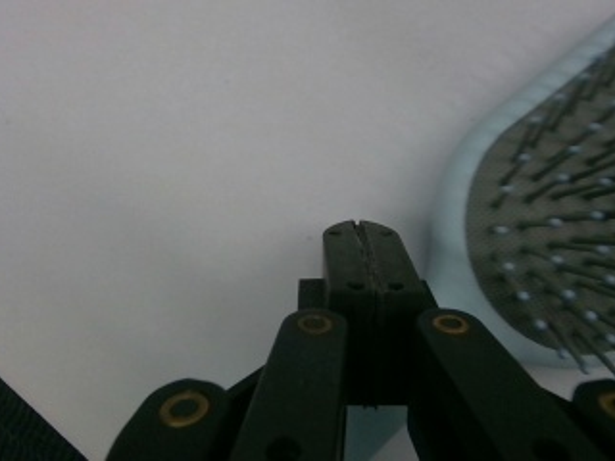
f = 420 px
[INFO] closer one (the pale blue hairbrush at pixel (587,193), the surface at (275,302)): The pale blue hairbrush at pixel (587,193).
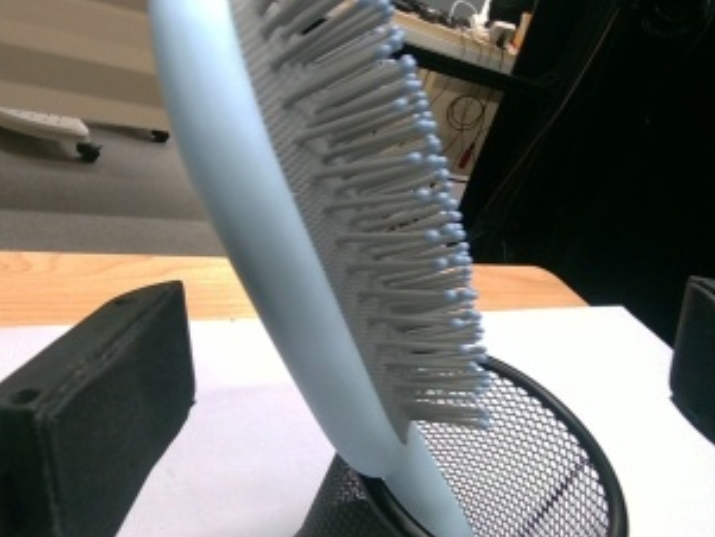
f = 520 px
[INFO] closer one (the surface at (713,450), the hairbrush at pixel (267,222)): The hairbrush at pixel (267,222).
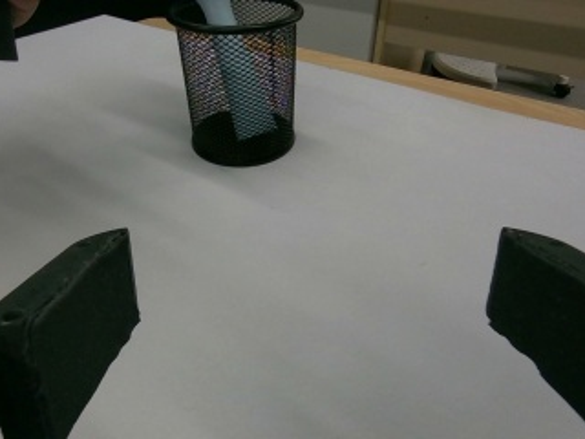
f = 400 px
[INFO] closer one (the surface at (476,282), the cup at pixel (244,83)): The surface at (476,282).
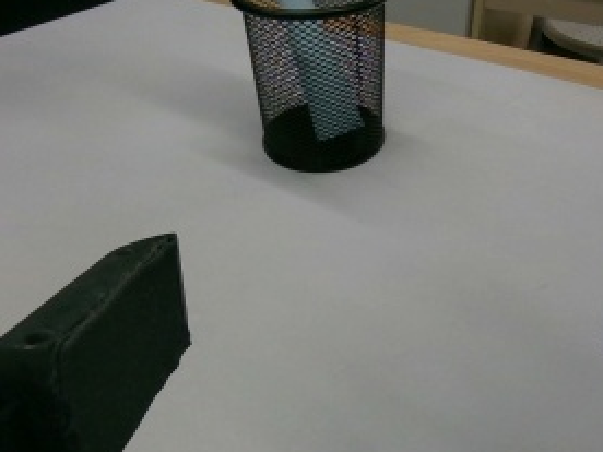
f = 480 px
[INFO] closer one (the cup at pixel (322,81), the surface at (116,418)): The surface at (116,418).
